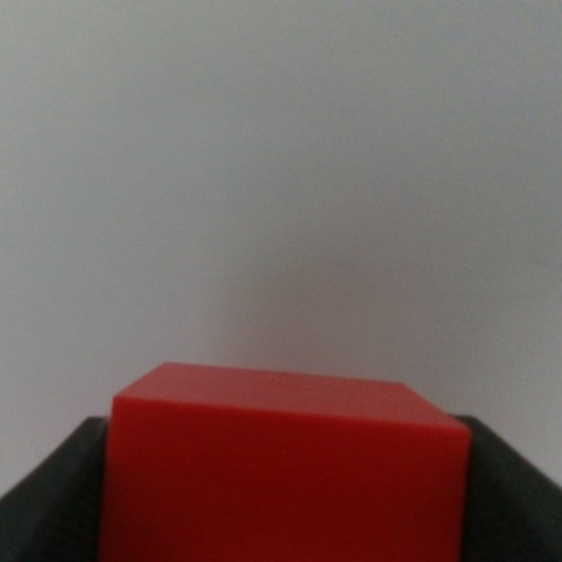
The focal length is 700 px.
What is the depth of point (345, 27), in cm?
17.1
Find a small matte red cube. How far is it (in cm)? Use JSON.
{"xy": [284, 467], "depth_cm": 10.1}
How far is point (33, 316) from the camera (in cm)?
17.0
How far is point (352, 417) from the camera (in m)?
0.10
